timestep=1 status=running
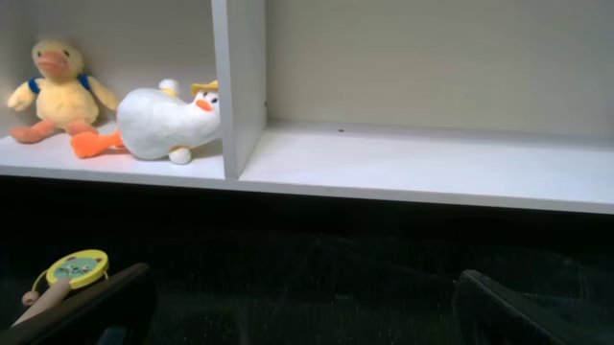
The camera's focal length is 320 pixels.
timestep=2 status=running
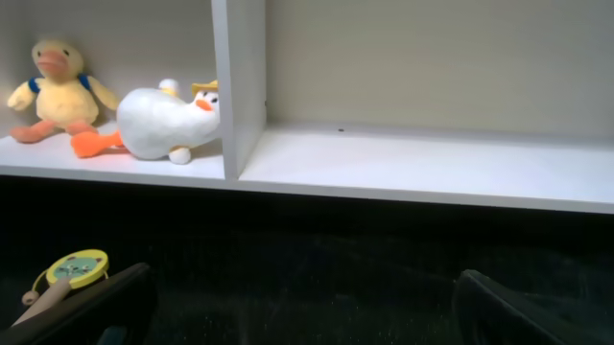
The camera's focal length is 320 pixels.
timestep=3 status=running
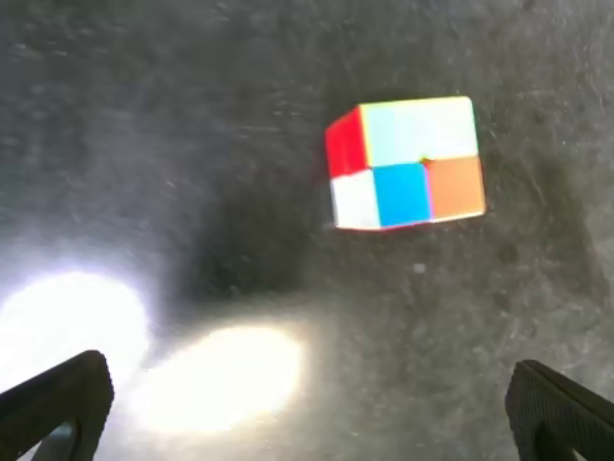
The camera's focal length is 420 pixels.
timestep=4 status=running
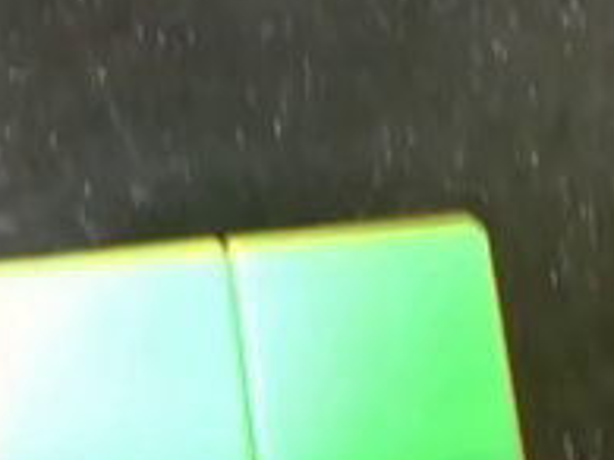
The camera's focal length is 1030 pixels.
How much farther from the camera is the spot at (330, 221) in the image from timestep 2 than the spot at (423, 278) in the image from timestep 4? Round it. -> 31 cm
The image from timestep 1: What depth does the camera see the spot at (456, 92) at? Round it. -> 45 cm
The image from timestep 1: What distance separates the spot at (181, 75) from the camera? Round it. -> 43 cm
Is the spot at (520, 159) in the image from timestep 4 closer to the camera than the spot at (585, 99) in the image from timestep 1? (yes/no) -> yes
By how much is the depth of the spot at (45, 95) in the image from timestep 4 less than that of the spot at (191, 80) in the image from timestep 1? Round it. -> 30 cm
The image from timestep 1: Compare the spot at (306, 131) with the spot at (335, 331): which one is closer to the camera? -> the spot at (335, 331)
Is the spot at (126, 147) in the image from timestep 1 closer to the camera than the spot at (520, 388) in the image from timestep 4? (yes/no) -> no
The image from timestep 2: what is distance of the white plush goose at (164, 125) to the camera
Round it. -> 31 cm
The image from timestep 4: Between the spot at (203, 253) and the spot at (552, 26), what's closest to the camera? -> the spot at (203, 253)
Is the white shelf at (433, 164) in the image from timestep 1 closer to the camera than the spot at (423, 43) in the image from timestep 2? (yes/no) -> yes
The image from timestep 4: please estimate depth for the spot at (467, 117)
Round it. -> 15 cm
